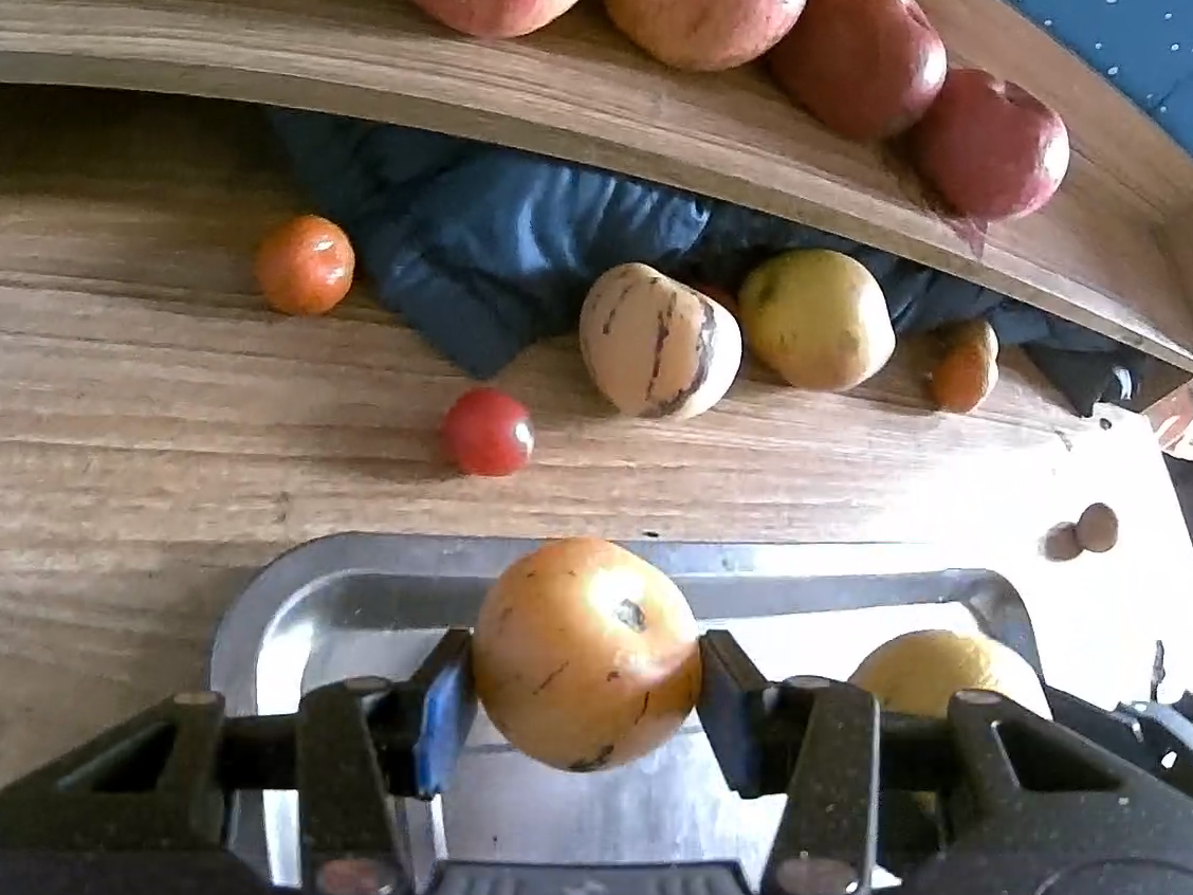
1. Looking at this photo directly, which side of the picture is the small orange near (306,262) on, left or right?
Options: right | left
left
2. With pixel x growing to the right, is the x of the small orange near (306,262) minus the x of the small red cherry tomato near (488,430) negative or positive?
Options: negative | positive
negative
